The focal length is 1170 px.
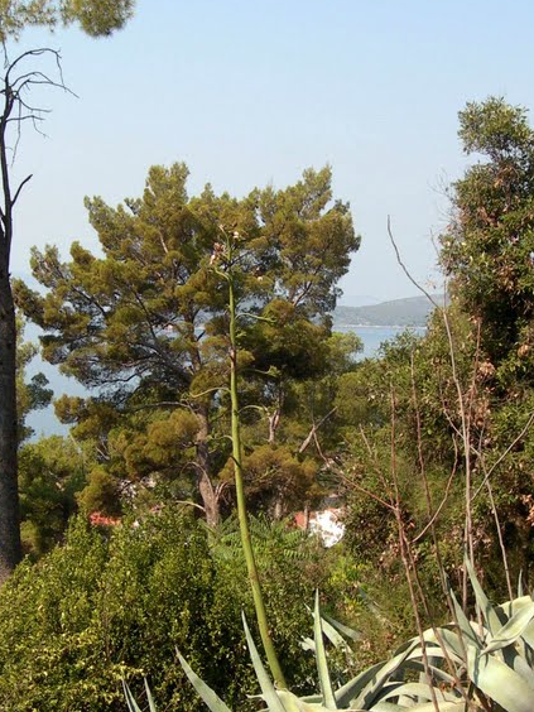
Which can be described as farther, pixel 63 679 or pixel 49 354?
pixel 49 354

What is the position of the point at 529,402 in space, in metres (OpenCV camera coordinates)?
(2.02, 0.36, 8.95)

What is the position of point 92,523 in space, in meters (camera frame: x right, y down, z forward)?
(-1.08, 1.04, 7.22)

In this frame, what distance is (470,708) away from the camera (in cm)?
372

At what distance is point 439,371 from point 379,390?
0.83 metres

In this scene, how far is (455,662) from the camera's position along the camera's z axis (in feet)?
12.6

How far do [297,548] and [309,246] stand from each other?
63.4ft

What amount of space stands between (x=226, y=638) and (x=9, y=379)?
5.10 metres

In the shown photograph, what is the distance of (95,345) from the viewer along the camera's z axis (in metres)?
27.8

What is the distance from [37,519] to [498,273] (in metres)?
17.4

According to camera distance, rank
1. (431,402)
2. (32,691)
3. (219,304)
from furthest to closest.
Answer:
(219,304) → (431,402) → (32,691)

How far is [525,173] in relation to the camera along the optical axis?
9.85m

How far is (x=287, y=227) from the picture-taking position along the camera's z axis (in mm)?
29900

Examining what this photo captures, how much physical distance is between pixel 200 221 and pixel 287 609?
22.1 metres

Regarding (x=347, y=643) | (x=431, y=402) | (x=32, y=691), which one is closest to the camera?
(x=32, y=691)

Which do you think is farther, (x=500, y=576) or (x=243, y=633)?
(x=500, y=576)

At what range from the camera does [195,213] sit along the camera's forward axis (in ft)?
93.1

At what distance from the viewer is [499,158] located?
32.6 ft

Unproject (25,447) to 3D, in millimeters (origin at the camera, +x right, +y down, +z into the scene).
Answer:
(-5588, 2129, 27086)

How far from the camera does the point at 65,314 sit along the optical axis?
90.9 feet

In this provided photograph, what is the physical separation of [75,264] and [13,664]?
23.6 m

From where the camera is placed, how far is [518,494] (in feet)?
28.8

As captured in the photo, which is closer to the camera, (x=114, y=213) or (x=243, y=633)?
(x=243, y=633)
